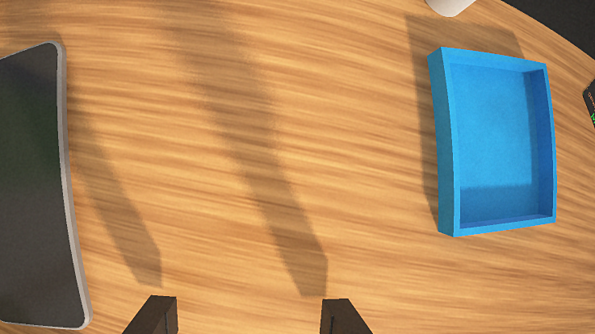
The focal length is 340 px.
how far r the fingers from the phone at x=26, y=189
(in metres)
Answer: About 0.131 metres straight-line.
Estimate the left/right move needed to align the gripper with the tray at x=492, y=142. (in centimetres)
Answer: For the tray at x=492, y=142: 13.0 centimetres to the right.
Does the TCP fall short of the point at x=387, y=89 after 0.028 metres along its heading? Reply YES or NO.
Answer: NO.
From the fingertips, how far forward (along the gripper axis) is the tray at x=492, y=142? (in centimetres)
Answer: 0.7 centimetres more.
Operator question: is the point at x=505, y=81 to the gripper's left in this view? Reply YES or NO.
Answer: NO.
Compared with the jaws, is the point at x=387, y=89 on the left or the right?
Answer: My answer: right.
